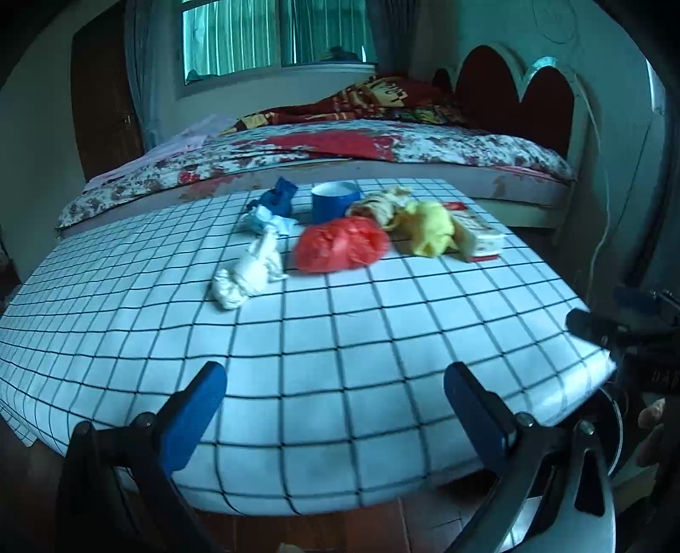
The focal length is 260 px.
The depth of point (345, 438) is 5.8 inches.
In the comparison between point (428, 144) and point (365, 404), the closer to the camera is point (365, 404).
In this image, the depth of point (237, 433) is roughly 5.9 inches.
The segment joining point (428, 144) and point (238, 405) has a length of 27.0 inches.
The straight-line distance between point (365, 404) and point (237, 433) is 3.6 inches.
